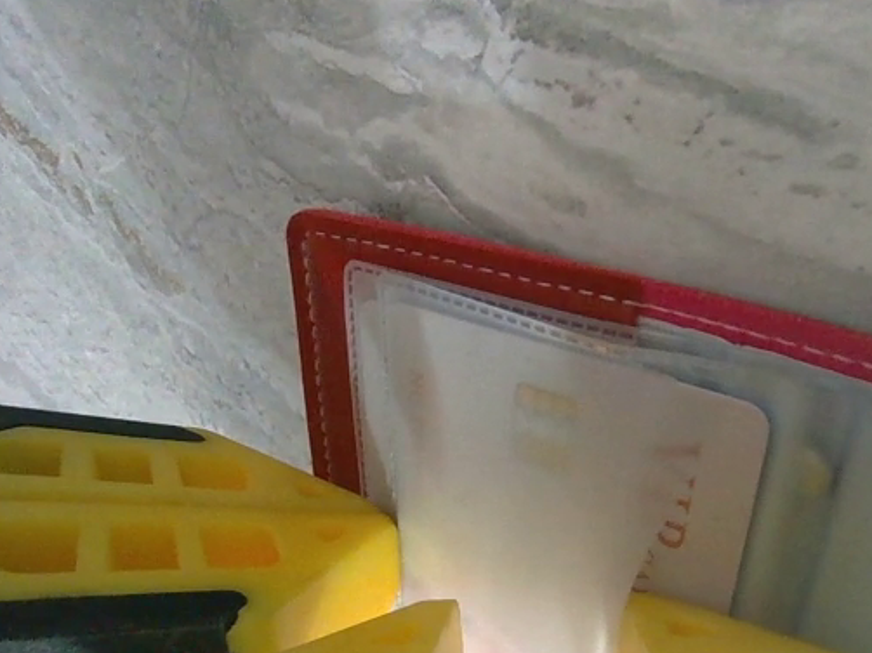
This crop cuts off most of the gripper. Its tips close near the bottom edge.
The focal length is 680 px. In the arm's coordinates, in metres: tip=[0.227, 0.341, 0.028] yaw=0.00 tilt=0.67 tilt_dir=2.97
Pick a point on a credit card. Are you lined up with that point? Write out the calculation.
Credit card: pixel (688, 474)
Going straight down, the gripper lands at: (583, 588)
Offset right in the picture ~ 0.015 m
Offset up in the picture ~ 0.023 m
Picture right, in the arm's axes = (cos(yaw), sin(yaw)) = (cos(0.00), sin(0.00)) = (1.000, 0.000)
Picture up, in the arm's axes = (-sin(yaw), cos(yaw)) = (0.000, 1.000)
Move = offset right * picture right + offset up * picture up = 0.015 * (1.000, 0.000) + 0.023 * (0.000, 1.000) = (0.015, 0.023) m
Target = tip + move = (0.227, 0.341) + (0.015, 0.023) = (0.242, 0.364) m
Distance to move = sqrt(0.015**2 + 0.023**2) = 0.027 m
Lined up (within 0.02 m)? 0.027 >= 0.02, so no
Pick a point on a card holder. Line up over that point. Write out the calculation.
Card holder: pixel (322, 353)
Going straight down, the gripper lands at: (583, 588)
Offset right in the picture ~ -0.053 m
Offset up in the picture ~ 0.029 m
Picture right, in the arm's axes = (cos(yaw), sin(yaw)) = (cos(0.00), sin(0.00)) = (1.000, 0.000)
Picture up, in the arm's axes = (-sin(yaw), cos(yaw)) = (0.000, 1.000)
Move = offset right * picture right + offset up * picture up = -0.053 * (1.000, 0.000) + 0.029 * (0.000, 1.000) = (-0.053, 0.029) m
Target = tip + move = (0.227, 0.341) + (-0.053, 0.029) = (0.174, 0.370) m
Distance to move = sqrt((-0.053)**2 + 0.029**2) = 0.060 m
Lined up already (within 0.02 m)? 0.060 >= 0.02, so no
